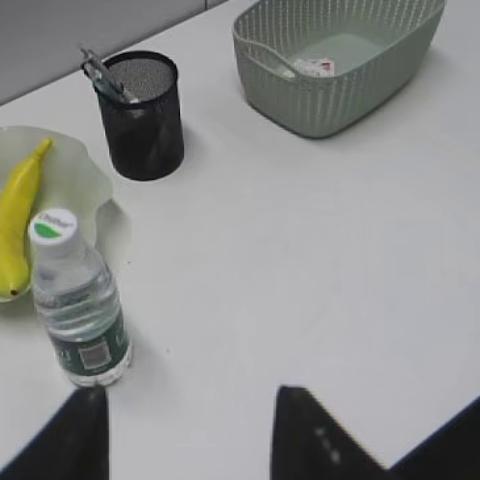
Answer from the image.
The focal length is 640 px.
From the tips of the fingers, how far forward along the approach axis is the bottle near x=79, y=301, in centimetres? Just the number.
28.3
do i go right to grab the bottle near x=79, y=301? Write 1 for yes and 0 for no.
0
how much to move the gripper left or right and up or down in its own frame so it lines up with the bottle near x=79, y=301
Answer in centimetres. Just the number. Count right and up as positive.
-6.6, -10.6
